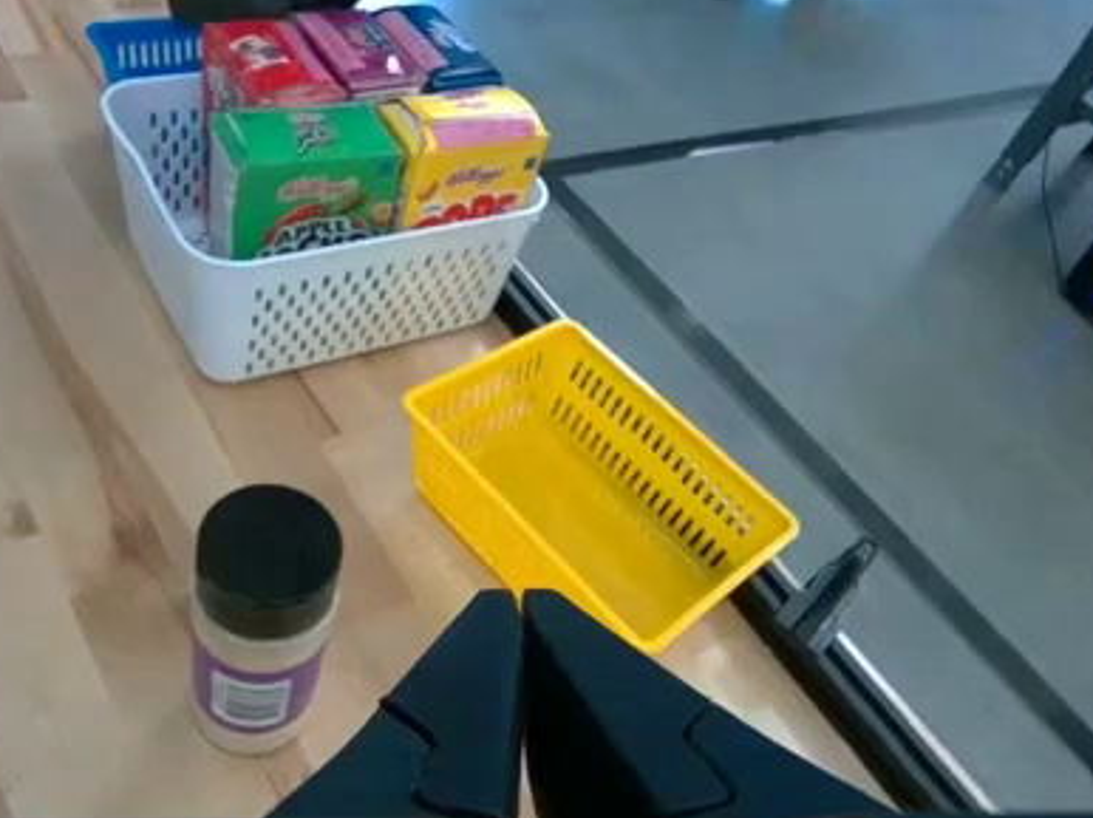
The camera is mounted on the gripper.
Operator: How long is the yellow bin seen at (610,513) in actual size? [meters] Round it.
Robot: 0.16 m.
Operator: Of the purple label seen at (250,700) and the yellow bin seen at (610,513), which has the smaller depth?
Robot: The purple label.
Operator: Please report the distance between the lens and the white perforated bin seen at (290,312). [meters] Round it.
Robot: 0.43 m.
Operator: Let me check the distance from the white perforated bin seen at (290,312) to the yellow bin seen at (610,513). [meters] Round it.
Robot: 0.18 m.
